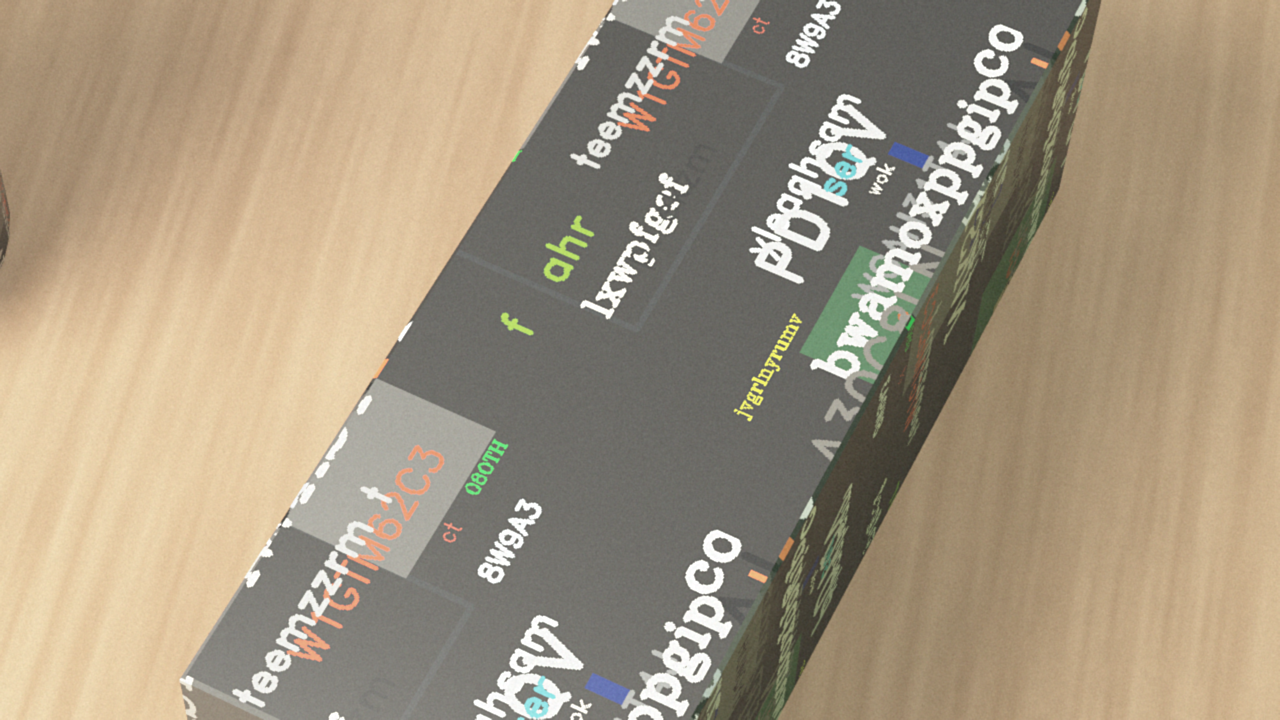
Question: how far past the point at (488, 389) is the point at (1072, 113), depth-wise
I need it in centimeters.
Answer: 8.5 cm

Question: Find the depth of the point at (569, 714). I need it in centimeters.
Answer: 52.3 cm

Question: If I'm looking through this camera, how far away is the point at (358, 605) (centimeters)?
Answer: 53.2 cm

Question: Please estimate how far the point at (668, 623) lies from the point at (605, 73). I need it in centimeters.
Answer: 10.7 cm

